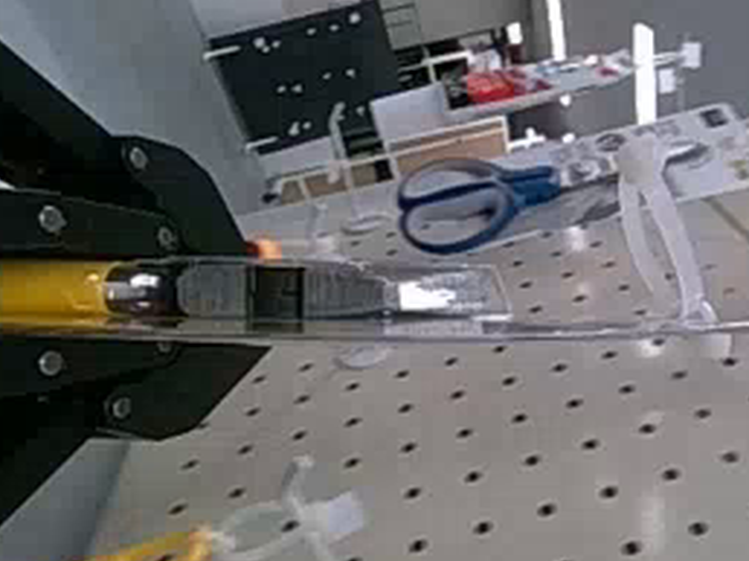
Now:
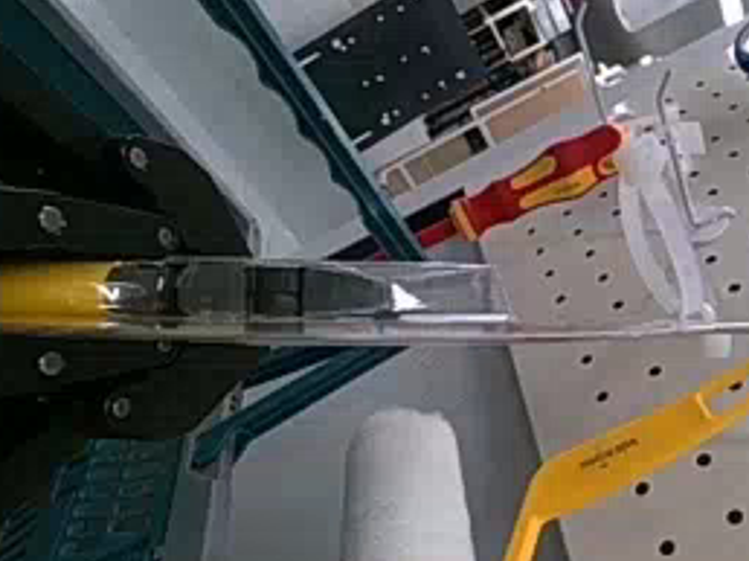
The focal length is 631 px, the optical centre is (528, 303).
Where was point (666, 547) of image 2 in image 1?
out of view
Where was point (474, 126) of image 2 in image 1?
[385, 158]
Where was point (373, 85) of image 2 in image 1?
[288, 93]
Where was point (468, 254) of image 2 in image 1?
hidden
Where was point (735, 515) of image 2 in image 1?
out of view
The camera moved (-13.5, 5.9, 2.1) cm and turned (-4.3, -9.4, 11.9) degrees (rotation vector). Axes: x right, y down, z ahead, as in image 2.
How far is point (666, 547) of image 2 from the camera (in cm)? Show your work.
Match in image 1: out of view, so can't triangulate
Depth ≈ 25.0 cm
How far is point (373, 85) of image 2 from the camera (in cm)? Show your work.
Match in image 1: (288, 93)
Lens distortion: small
With the camera's turn undone = (288, 93) rotated by (4.3, 9.4, -11.9) degrees = (354, 95)
Shift in x = 354 - 373 = -19 px
Pixels from centre = 354 - 528 = -174 px
Depth = (focal length · move right - pixels from centre · move ahead) / shift = (631 · (-13.5) - (-174) · 2.1) / (-19) = (-8518.5 - (-365.4)) / (-19) = -8153.1 / (-19) = 429.1 cm
